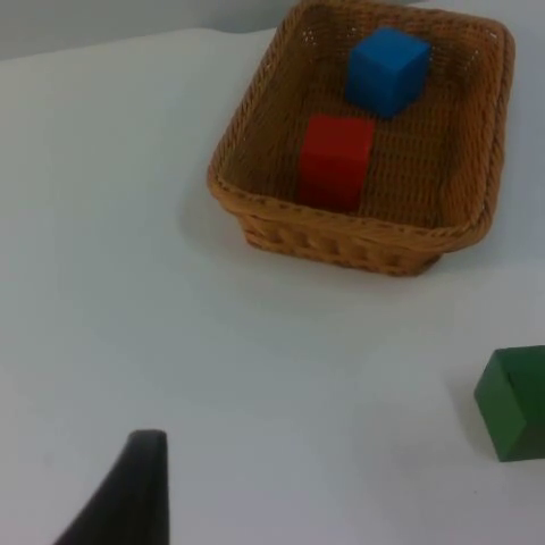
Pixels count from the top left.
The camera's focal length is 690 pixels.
> How should the blue cube at pixel (x=390, y=61) be displaced, using the camera's left/right, up/down and forward/back directions, so that it sits where the basket at pixel (x=437, y=156) is?
[A] left by 4.0 cm, up by 7.8 cm and forward by 0.1 cm [B] right by 4.0 cm, up by 7.8 cm and forward by 0.1 cm [C] left by 4.0 cm, down by 7.8 cm and forward by 0.1 cm [D] right by 4.0 cm, down by 7.8 cm and forward by 0.1 cm
D
> The green cube at pixel (x=511, y=388) is fixed. To meet it, should the blue cube at pixel (x=390, y=61) go farther from the camera or closer to the camera? Select one of those two.
[A] closer [B] farther
A
> Which way must the green cube at pixel (x=511, y=388) move to be centred horizontally in the photo, right or left?
[A] left [B] right
A
> In the wrist camera's frame, what's the left/right, up/down and forward/back translation from the blue cube at pixel (x=390, y=61) to the red cube at pixel (x=336, y=144)?
[A] left by 5.8 cm, down by 8.1 cm and back by 6.6 cm [B] right by 5.8 cm, down by 8.1 cm and back by 6.6 cm [C] left by 5.8 cm, up by 8.1 cm and back by 6.6 cm [D] right by 5.8 cm, up by 8.1 cm and back by 6.6 cm
A
> If someone slid the green cube at pixel (x=511, y=388) over to the basket at pixel (x=437, y=156), would it travel up or down in the frame?
[A] down [B] up
B
